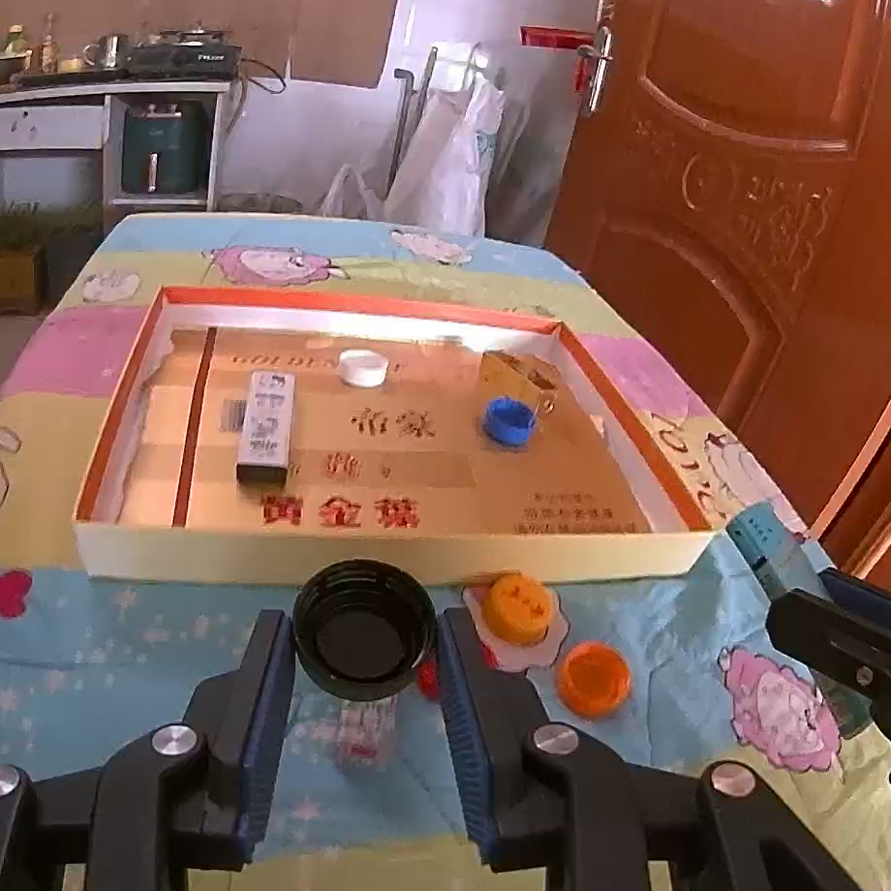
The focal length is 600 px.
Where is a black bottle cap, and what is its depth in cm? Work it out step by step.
Location: (364, 631)
Endpoints: (364, 560), (364, 702)
Size in the image = 702 - 560 = 142 px
Actual size: about 3.1 cm
Depth = focal length * actual size / size in the image = 600 * 3.1 / 142 = 13.1 cm
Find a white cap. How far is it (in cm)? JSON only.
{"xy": [361, 370], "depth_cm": 35.7}
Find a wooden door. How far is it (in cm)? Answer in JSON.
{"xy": [810, 136], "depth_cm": 48.9}
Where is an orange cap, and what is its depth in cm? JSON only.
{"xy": [592, 678], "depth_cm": 22.0}
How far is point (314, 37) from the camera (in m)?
1.660
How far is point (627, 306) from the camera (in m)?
0.914
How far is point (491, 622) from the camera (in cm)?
24.3
